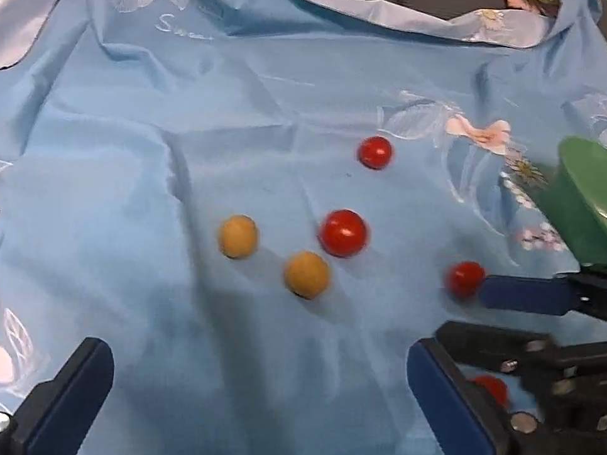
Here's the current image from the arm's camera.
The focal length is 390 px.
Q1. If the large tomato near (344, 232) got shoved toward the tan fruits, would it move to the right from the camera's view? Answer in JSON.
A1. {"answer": "no"}

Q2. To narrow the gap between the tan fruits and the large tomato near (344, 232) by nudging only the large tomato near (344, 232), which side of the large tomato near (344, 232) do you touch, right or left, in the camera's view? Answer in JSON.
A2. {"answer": "right"}

